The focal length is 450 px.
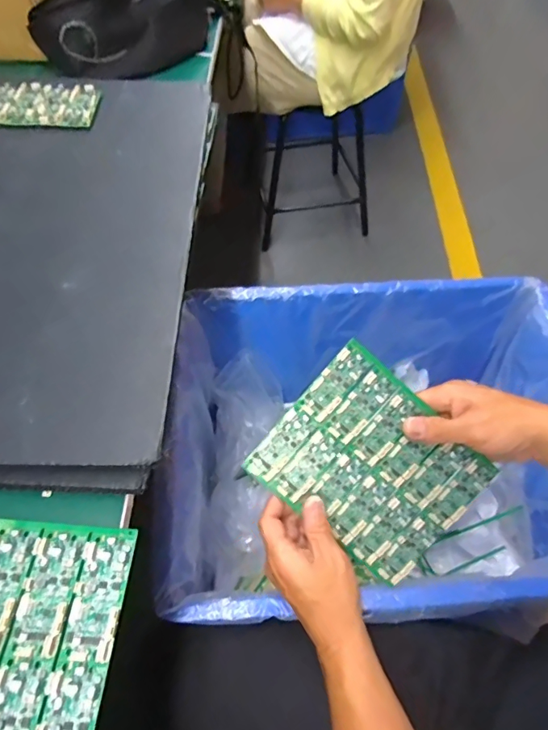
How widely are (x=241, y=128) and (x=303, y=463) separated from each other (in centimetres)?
120.8

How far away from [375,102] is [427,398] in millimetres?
1686

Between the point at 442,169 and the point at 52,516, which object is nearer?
the point at 52,516

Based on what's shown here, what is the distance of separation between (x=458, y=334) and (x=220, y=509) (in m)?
0.45

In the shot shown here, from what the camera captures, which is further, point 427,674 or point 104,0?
point 104,0

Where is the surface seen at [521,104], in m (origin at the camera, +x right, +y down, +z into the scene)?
(1.046, -1.092, 1.965)

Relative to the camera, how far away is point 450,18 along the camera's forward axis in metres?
2.13

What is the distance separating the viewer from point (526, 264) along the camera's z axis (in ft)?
6.39

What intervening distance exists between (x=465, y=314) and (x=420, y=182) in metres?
1.17

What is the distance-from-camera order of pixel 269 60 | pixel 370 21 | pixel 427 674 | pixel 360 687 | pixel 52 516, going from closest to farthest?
pixel 52 516 < pixel 360 687 < pixel 427 674 < pixel 370 21 < pixel 269 60

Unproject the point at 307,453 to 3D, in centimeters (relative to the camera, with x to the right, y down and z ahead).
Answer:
(3.1, 8.2, 41.1)

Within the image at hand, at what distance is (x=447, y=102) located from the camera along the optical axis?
187.2cm

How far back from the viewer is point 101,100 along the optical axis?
0.53m

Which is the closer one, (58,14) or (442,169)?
(58,14)

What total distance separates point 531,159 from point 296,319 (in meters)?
1.83

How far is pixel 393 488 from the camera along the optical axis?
416 millimetres

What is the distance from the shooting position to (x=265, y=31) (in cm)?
101.7

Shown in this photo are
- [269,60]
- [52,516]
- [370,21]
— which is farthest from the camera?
[269,60]

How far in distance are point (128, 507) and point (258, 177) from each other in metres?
1.30

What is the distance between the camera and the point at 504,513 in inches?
26.97

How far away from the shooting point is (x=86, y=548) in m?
0.29

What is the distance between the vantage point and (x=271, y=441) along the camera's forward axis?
41.2cm

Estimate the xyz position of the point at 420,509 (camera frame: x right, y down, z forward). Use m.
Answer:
(0.137, 0.137, 0.420)
